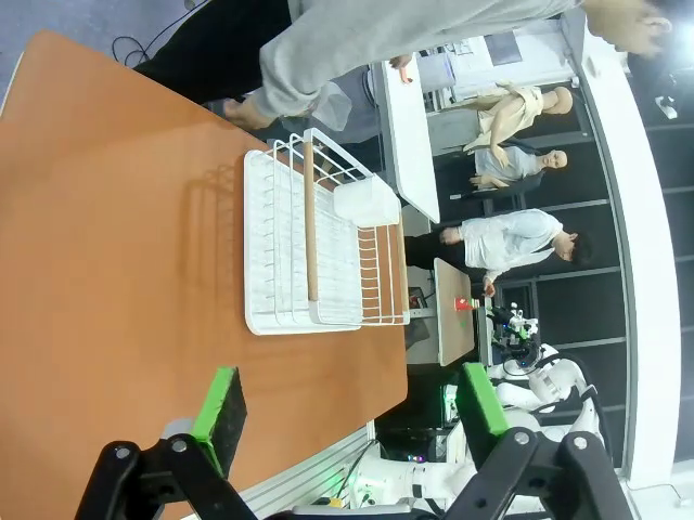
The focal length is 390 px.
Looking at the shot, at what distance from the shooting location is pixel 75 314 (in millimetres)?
345

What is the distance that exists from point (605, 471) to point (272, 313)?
60.5cm

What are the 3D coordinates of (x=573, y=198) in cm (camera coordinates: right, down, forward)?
(307.0, -91.5, 465.7)

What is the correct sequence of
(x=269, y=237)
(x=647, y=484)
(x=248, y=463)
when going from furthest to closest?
1. (x=647, y=484)
2. (x=269, y=237)
3. (x=248, y=463)

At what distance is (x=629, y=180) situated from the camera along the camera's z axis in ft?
13.231

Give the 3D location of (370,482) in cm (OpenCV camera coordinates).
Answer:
(6.8, 61.2, 99.5)

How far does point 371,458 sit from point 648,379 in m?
3.944

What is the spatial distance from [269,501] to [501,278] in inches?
182.42

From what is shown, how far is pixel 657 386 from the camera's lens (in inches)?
124.69

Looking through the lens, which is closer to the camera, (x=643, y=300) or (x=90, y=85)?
(x=90, y=85)

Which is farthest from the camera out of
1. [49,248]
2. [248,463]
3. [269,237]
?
[269,237]

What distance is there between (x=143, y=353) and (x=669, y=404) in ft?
15.670

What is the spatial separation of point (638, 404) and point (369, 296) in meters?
4.073

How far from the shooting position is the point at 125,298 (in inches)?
16.05

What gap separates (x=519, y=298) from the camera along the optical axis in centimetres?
456.6

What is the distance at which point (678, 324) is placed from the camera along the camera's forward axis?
126.81 inches

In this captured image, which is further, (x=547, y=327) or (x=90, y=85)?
(x=547, y=327)

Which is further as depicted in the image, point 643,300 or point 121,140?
point 643,300

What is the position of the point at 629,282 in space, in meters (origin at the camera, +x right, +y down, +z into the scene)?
(3.328, 0.186, 3.776)

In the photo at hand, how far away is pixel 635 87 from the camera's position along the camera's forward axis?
13.345 feet

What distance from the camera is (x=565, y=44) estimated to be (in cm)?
426.6

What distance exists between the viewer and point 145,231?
0.447 metres

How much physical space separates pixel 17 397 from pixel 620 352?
16.568 ft
